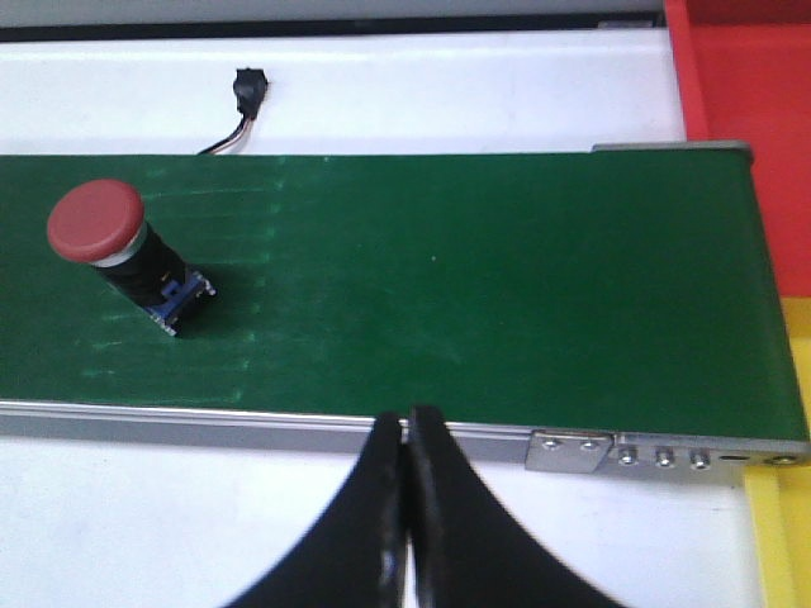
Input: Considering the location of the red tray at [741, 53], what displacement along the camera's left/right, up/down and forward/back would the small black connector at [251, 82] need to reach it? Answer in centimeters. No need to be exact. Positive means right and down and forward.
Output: [+34, -1, -2]
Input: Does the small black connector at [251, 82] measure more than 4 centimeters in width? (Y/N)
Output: N
